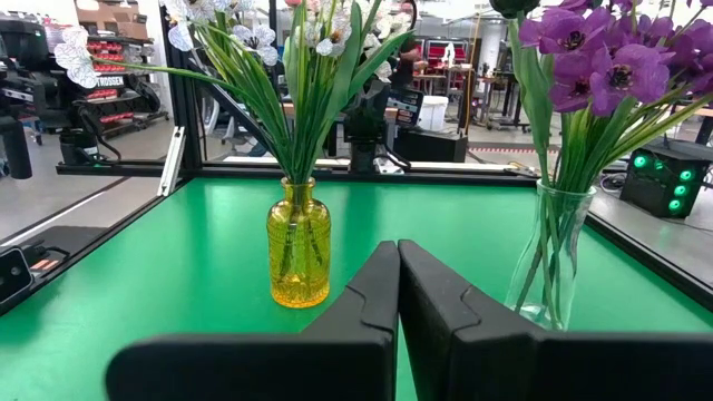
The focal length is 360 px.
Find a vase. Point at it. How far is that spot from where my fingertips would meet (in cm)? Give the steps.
Where the fingertips would meet: at (392, 262), depth ≈ 10.9 cm
Vase: at (298, 217), depth ≈ 33.4 cm
Forward = object depth − fingertip depth = 33.4 − 10.9 = 22.5 cm
Right of the fingertips ≈ -6.5 cm
Down from the fingertips ≈ -0.4 cm
Distance = √(forward² + right² + down²) = √(22.5² + (-6.5)² + (-0.4)²) = 23.4 cm
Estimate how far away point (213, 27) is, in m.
0.276
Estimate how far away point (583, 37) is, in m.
0.199
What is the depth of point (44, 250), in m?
0.462
